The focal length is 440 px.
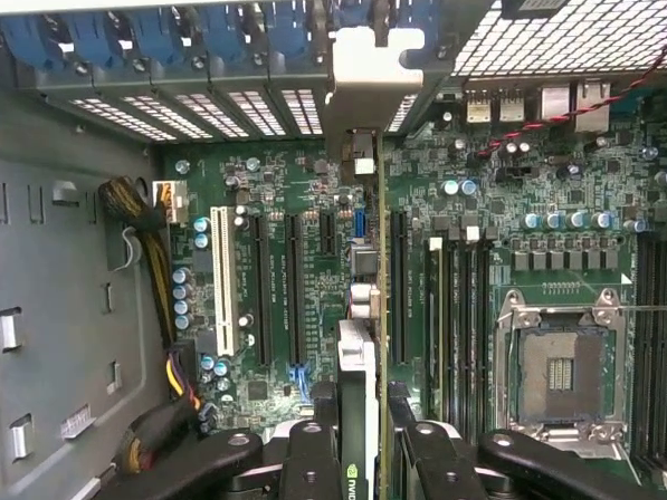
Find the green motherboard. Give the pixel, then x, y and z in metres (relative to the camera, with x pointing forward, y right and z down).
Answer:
[559, 176], at (0.254, 0.131, -0.042)

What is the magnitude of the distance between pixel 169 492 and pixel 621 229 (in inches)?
10.72

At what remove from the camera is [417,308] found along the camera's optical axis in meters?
0.262

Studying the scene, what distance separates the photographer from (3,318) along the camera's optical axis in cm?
14.4

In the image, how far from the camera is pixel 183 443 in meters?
0.233

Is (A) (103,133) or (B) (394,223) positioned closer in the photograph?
(A) (103,133)

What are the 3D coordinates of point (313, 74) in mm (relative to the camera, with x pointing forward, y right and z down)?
(151, -7, -60)

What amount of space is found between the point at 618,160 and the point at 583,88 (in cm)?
5.8

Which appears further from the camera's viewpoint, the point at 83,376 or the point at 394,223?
the point at 394,223

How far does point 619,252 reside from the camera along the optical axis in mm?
256

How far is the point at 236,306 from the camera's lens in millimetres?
260

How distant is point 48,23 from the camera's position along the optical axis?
14.0 centimetres

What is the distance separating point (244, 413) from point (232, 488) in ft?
0.617

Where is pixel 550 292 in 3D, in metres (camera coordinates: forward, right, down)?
(0.259, 0.129, 0.026)

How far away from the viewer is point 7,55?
0.490ft

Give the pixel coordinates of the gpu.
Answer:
(360, 323)

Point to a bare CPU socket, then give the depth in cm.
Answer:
(559, 371), 26.1 cm

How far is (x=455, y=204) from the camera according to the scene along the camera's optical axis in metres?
0.258

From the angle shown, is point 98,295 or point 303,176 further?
point 303,176

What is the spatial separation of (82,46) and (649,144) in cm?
28.6
